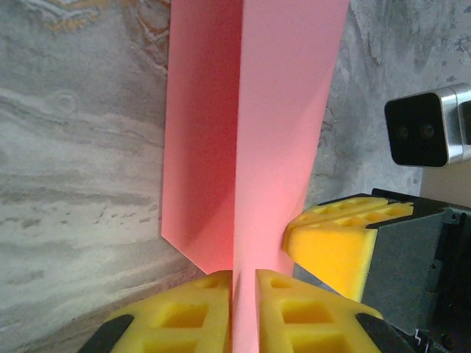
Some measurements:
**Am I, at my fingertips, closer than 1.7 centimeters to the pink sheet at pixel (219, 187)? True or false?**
false

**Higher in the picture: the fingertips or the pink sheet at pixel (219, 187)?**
the pink sheet at pixel (219, 187)

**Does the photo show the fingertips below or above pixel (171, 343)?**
above

